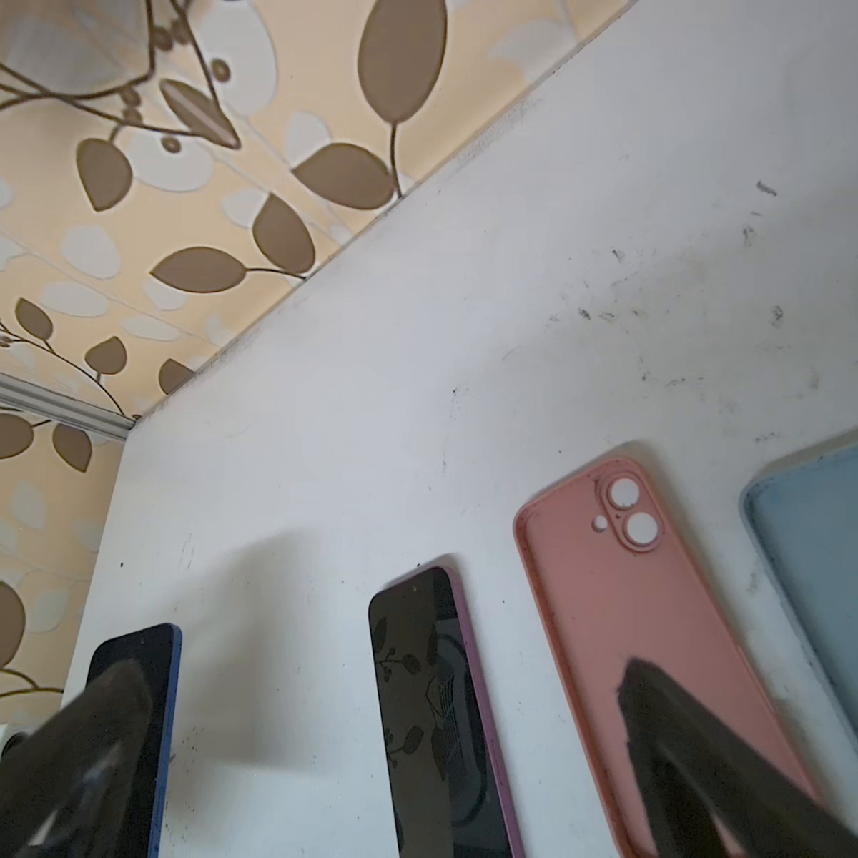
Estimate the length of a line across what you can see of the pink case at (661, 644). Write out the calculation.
Actual span ~ 7.3 cm
Edge pixels: (562, 680), (725, 622)
Span in pixels = sqrt((725 - 562)**2 + (680 - 622)**2) = 173 px
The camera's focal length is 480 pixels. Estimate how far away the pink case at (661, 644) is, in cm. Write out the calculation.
Distance = focal length * actual span / span in pixels = 480 * 7.3 / 173 = 20.3 cm
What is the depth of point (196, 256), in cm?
57.8
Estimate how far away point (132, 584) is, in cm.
62.9
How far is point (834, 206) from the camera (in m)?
0.217
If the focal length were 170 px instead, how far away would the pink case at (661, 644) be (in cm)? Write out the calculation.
Distance = focal length * actual span / span in pixels = 170 * 7.3 / 173 = 7.2 cm
